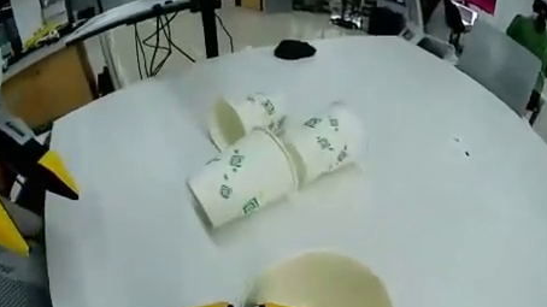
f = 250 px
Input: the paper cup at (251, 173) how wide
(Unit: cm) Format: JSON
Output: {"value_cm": 5.9}
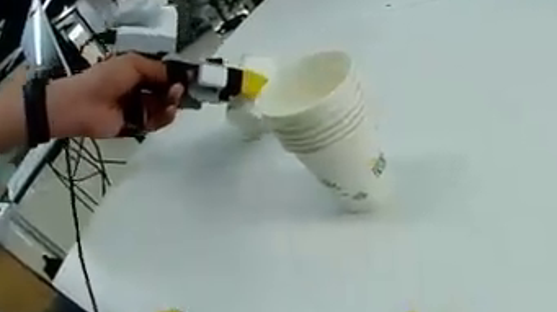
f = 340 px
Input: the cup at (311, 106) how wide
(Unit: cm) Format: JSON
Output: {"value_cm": 6.0}
